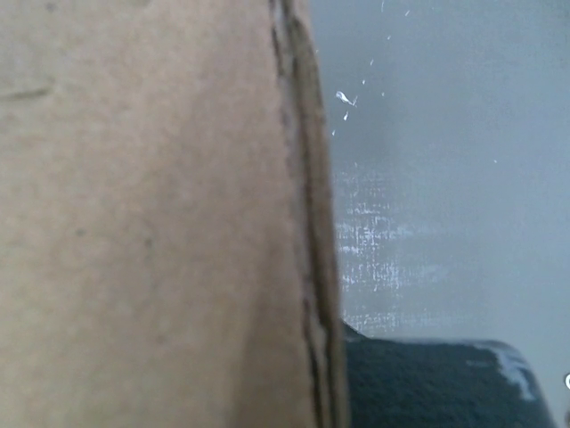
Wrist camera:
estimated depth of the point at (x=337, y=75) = 20cm.
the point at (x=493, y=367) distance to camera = 3cm.
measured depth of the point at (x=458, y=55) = 20cm.
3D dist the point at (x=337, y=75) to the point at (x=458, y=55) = 7cm.
